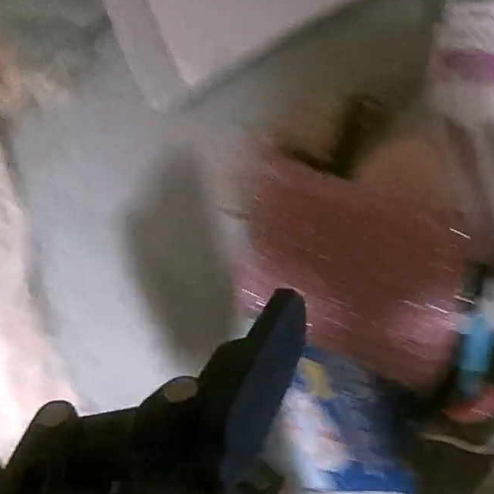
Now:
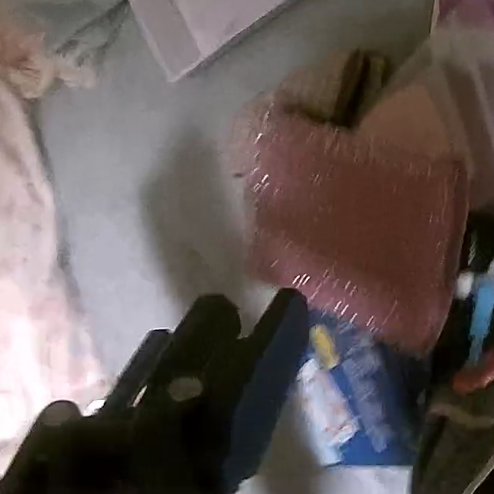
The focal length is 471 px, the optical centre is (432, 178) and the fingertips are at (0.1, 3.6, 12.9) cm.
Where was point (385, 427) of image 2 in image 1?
[377, 455]
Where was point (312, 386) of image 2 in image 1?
[302, 416]
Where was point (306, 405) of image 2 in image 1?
[295, 434]
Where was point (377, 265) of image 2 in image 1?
[375, 304]
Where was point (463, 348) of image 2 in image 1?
[456, 382]
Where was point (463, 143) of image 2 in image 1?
[461, 195]
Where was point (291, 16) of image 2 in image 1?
[282, 54]
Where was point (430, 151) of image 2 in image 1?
[429, 201]
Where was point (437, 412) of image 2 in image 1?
[432, 440]
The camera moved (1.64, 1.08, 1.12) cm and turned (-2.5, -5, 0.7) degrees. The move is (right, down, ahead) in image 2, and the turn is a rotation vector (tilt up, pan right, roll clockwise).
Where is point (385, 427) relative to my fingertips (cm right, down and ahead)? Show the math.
In image 1: (377, 455)
Lens distortion: noticeable, but triangulation still works here
Corrected for the turn = (377, 455) rotated by (2.5, 5, -0.7) degrees = (422, 427)
Shift in x = 422 − 385 = 37 px
Pixels from centre = 422 − 432 = -10 px
Depth = (focal length × move right − pixels from centre × move ahead) / shift = (471 × 1.64 − (-10) × 1.12) / 37 = (772.44 − (-11.2)) / 37 = 783.64 / 37 = 21.2 cm
Right of the camera ≈ -2.4 cm
Down from the camera ≈ 12.5 cm
From the fingertips = (right, down, depth) − fingertips = (-2.4, 12.5, 21.2) − (0.1, 3.6, 12.9) = (-2.5, 8.9, 8.3) cm
Between the fingers? no
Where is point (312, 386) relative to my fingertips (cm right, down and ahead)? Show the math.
In image 1: (302, 416)
Lens distortion: too large to triangulate
Depth ≈ 25.8 cm
Right of the camera ≈ -7.3 cm
Down from the camera ≈ 12.6 cm
From the fingertips = (right, down, depth) − fingertips = (-7.3, 12.6, 25.8) − (0.1, 3.6, 12.9) = (-7.4, 9.0, 12.9) cm
Between the fingers? no
